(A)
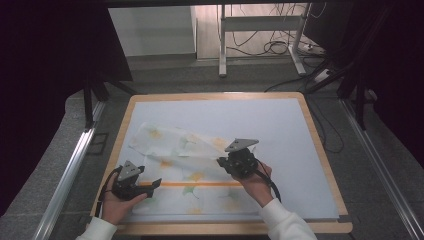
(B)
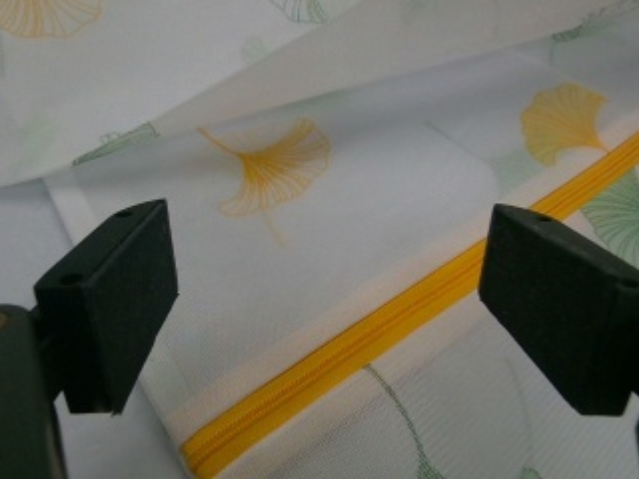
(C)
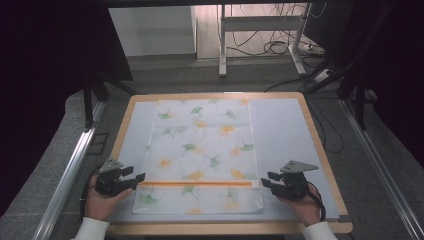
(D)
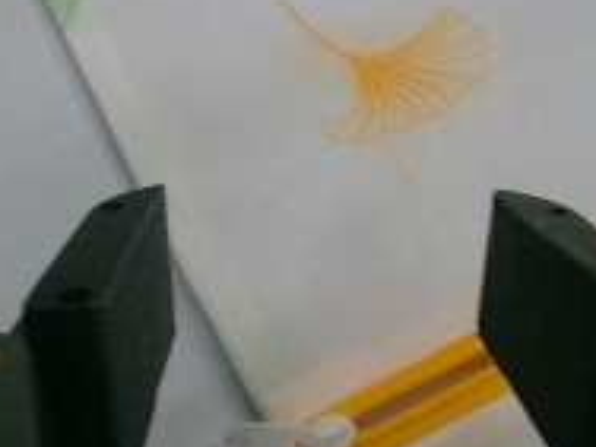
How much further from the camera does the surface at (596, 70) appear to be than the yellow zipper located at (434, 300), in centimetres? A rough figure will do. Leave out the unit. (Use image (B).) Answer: 6
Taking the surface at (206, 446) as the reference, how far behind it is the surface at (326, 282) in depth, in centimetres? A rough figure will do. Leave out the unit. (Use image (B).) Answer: 3
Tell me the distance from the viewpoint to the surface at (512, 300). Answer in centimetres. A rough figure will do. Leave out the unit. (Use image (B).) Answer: 9
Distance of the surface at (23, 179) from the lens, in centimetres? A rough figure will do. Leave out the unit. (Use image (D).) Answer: 16
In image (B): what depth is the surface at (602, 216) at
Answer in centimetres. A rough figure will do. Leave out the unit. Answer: 16
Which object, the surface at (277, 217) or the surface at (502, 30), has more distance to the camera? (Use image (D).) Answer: surface at (502, 30)
